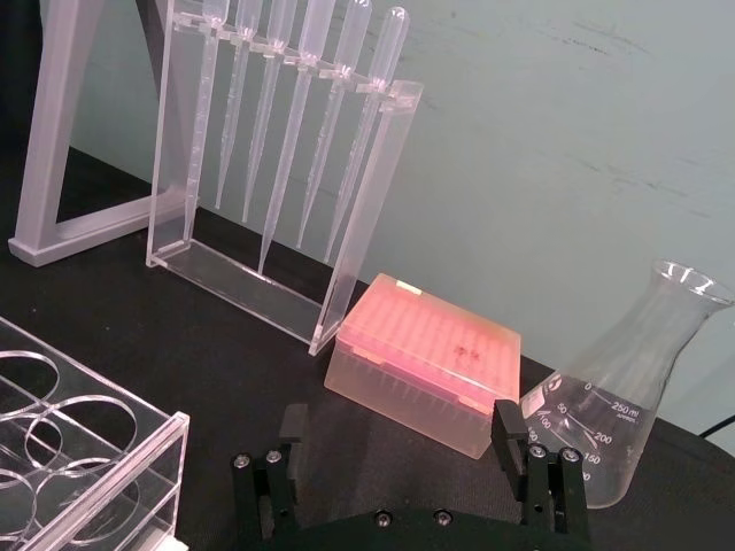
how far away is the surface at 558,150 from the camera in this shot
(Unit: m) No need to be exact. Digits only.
0.60
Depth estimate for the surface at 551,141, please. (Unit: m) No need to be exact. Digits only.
0.60
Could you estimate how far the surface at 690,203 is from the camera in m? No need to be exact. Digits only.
0.57
